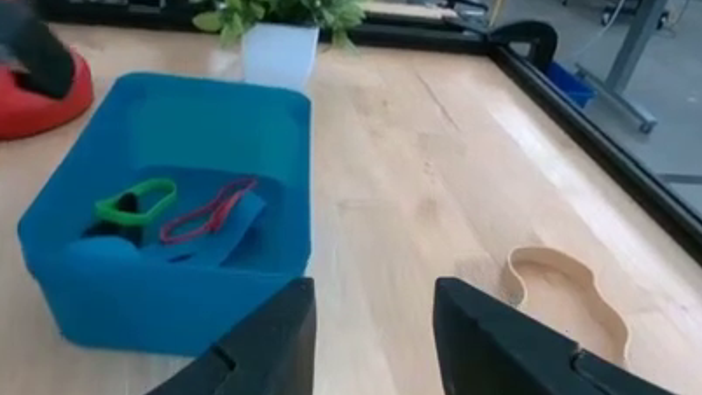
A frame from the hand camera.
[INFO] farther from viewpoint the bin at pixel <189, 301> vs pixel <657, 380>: pixel <657, 380>
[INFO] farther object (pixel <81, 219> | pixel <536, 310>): pixel <536, 310>
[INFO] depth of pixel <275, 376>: 0.066 metres
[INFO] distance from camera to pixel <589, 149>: 0.540 metres
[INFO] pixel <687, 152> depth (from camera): 2.659 metres
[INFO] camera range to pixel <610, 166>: 0.513 metres
